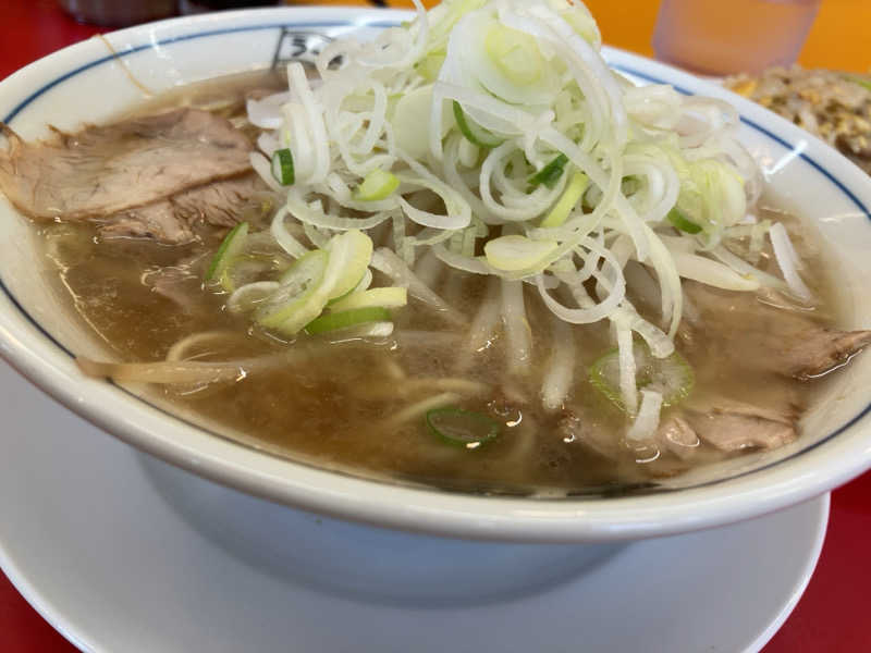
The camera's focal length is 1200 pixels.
Q1. what depth is the soup bowl base at 368,550 at
(in meters) Digits only.
A1. 0.259

Q2. the depth at the surface at 21,111 (meters)? Digits only.
A2. 0.293

Q3. Find the distance between the sliced green onion ring at 645,376 and the camera. (in meters) Digits only.
A3. 0.267

